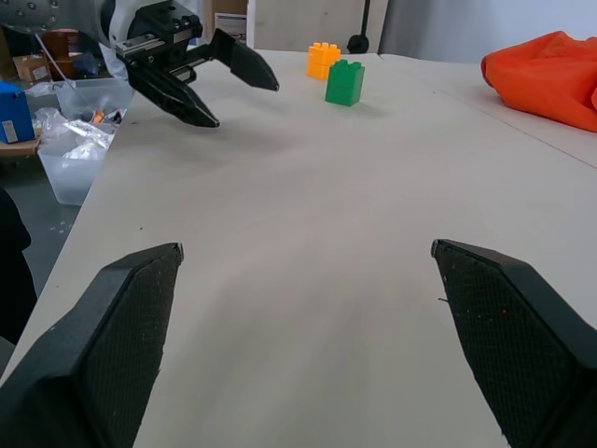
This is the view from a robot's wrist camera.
Query: depth from camera for the point at 357,368
[centimetres] Answer in a sentence.
Result: As far as I can tell, the point at 357,368 is 12.9cm from the camera.
Query: What is the Euclidean distance between the point at 266,159 and the point at 221,118, in centimetres? Answer in a sentence.
Result: The Euclidean distance from the point at 266,159 to the point at 221,118 measures 9.4cm.
Query: What's the z-distance of the point at 478,297 from the camera, in centimetres? Answer in a sentence.
Result: The depth of the point at 478,297 is 8.0cm.
Query: If I drew a straight line from the point at 478,297 to the point at 383,390, how long would it be, in centimetres? Answer in a sentence.
Result: The point at 478,297 and the point at 383,390 sit about 5.9cm from each other.
Query: Estimate the distance between the camera and the point at 173,215. [centimetres] Answer in a sentence.
Result: Looking through the camera, the point at 173,215 is about 20.4cm away.
